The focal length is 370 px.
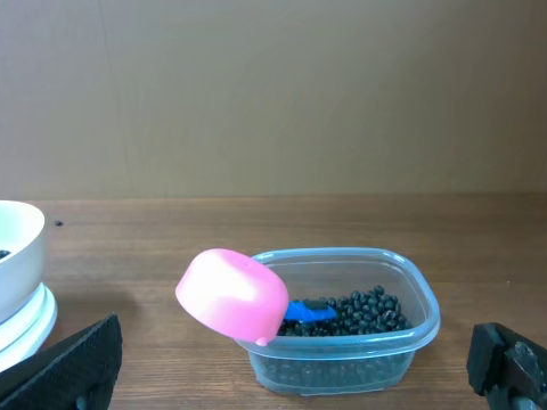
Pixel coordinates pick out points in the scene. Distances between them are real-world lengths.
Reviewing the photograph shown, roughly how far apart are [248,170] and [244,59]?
0.571 ft

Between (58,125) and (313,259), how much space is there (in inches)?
19.09

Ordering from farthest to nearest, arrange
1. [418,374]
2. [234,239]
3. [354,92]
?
[354,92] → [234,239] → [418,374]

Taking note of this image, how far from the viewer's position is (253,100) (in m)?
0.58

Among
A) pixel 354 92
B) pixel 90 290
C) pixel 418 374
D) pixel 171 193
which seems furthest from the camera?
pixel 171 193

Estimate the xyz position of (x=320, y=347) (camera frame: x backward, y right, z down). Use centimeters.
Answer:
(-24.3, 3.2, 9.5)

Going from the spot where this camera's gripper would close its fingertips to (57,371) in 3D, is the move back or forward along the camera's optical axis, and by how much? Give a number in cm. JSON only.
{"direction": "back", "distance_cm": 1.9}

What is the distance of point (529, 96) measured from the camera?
1.846ft

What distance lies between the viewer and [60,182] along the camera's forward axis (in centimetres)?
64.0

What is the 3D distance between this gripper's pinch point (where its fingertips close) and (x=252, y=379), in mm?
241

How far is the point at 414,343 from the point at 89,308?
32.2 centimetres

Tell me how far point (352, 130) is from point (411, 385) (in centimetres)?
40.3

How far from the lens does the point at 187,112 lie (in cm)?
58.6

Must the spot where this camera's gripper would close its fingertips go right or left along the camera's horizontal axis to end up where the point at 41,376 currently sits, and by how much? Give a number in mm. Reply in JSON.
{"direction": "left", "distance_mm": 50}

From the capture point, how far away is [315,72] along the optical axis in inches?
21.86

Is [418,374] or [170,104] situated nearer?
[418,374]

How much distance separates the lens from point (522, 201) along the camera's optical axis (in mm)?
600

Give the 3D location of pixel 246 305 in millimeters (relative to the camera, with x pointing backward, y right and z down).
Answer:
(-220, -15, 59)

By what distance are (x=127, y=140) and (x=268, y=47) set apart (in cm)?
26.8

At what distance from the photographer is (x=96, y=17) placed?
53.1cm

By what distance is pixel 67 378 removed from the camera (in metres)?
0.08

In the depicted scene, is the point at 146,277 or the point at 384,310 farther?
the point at 146,277

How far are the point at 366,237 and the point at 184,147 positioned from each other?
1.059ft

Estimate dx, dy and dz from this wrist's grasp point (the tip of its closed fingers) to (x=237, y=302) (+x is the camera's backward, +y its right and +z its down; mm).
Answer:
(-124, -28, 22)

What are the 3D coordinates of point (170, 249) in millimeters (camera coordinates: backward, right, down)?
(-493, -133, 59)

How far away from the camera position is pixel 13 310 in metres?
0.32

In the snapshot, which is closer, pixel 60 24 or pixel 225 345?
pixel 225 345
